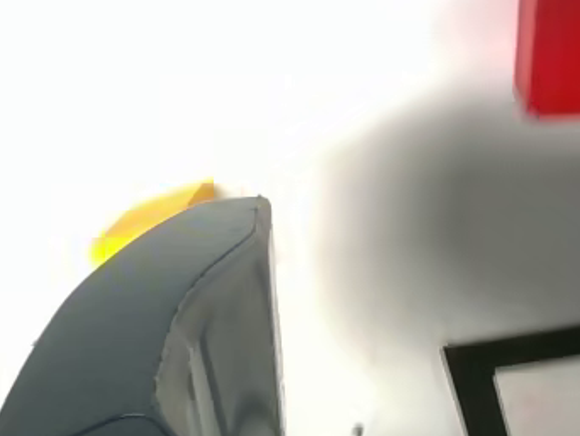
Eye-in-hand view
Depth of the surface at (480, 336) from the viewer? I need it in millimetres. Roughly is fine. About 271 mm from the camera.
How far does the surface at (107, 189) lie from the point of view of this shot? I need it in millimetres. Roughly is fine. Around 274 mm.
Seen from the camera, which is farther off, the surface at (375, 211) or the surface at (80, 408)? The farther one is the surface at (375, 211).
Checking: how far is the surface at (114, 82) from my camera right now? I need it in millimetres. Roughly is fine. I'd say 254 mm.
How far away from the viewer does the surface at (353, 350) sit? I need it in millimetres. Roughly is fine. I'd say 285 mm.
